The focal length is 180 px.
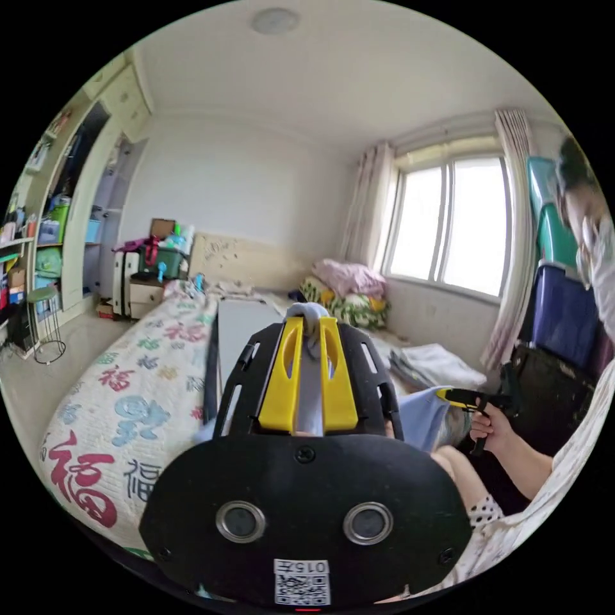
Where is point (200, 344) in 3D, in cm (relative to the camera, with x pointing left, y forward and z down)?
(52.9, 78.3, 15.1)

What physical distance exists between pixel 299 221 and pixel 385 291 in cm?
170.8

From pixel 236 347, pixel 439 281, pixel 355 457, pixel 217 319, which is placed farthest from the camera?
pixel 439 281

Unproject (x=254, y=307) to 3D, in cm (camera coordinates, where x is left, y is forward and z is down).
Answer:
(50.6, 163.7, -5.8)

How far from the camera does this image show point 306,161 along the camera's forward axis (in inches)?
93.30

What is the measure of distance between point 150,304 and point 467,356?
3.207m

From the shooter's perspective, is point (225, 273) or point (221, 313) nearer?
point (221, 313)

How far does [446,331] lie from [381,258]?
134.4cm

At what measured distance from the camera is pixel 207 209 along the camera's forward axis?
6.729ft

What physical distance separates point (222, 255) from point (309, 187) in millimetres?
1758

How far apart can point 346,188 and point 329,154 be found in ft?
2.367

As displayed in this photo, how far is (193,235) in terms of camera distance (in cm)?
203.1

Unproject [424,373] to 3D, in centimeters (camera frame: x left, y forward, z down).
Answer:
(-60.0, 79.7, 30.6)

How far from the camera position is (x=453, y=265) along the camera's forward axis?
1532 millimetres

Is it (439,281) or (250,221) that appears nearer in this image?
(439,281)

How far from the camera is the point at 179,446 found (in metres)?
0.295

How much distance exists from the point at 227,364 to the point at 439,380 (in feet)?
3.234

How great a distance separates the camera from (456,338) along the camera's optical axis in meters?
1.321

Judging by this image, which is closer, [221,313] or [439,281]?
[221,313]

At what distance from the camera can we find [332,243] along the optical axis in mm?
2967

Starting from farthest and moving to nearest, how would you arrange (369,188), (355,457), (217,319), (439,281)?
(369,188), (439,281), (217,319), (355,457)

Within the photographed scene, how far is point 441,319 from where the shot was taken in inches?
58.37

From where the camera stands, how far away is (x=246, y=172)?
2104 mm
